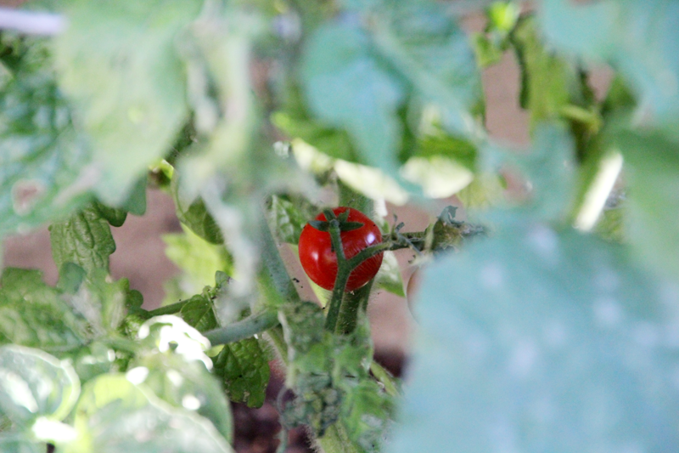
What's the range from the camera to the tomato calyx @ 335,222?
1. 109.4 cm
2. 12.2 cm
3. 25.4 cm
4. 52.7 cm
3
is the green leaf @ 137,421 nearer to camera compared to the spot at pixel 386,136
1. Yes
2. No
2
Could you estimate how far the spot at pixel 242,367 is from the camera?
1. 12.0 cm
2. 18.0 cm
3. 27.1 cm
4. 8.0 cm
3
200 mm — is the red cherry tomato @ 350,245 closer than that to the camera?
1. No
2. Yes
1
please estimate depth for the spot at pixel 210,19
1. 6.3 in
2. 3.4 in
1
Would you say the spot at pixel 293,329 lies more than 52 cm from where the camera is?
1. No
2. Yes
1
